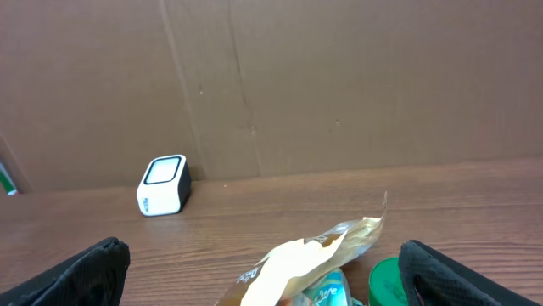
(1) Which one is deeper in the image, the spot at <75, 114> or the spot at <461, 94>?
Solution: The more distant is the spot at <75, 114>.
(2) At what distance from the camera does the spot at <157, 22> appear, in centimeters?
Solution: The spot at <157, 22> sits about 58.6 cm away.
(3) Who is nearer to the camera, the spot at <140, 263> or the spot at <420, 257>?
Solution: It looks like the spot at <420, 257> is nearer.
(4) I'd like to know the distance between the spot at <201, 269> and the spot at <420, 257>. Answer in centimeters.
Solution: roughly 38.2 cm
(5) Say the depth of the spot at <201, 269>. Answer in centimeters.
Solution: Looks like 40.6 cm.
(6) What distance is there between the spot at <75, 114> and the spot at <157, 22>, in centimeters?
Solution: ~35.7 cm
(7) What's the camera depth reading for the spot at <191, 126>, in centimeters?
Solution: I'd say 66.9 cm.
(8) distance from the spot at <140, 263> to the spot at <191, 126>, in centimeters?
Solution: Best guess: 33.3 cm.
